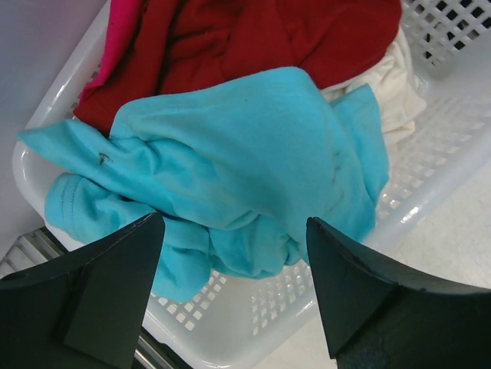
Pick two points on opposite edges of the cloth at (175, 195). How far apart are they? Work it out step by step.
Real span ≈ 24.7 cm
Opposite edges: (59, 228), (382, 139)
Apparent span = √((382 - 59)² + (228 - 139)²) = 335 px
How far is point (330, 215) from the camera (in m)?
0.195
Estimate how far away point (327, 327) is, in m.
0.112
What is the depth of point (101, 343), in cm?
8.8
